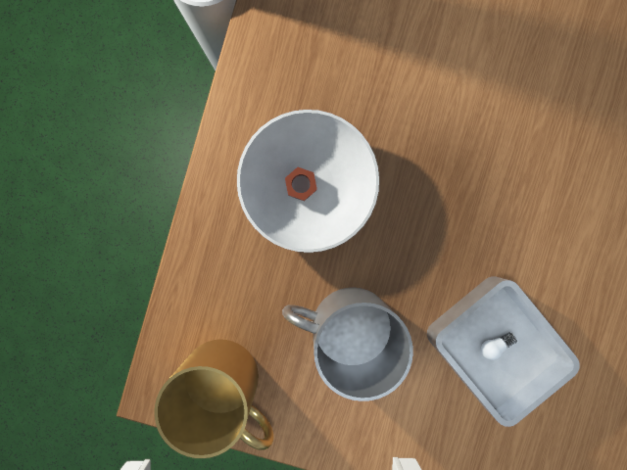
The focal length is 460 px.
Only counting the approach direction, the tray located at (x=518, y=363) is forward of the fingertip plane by 35 cm.
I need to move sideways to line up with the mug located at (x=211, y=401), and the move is 9 cm left.
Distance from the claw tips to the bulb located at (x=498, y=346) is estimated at 40 cm.
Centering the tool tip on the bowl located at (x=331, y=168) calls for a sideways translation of 4 cm right.
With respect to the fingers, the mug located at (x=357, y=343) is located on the right.
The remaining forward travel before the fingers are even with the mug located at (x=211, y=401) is 35 cm.
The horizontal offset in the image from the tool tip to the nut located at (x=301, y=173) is 1 cm right.
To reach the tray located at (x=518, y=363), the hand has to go right.
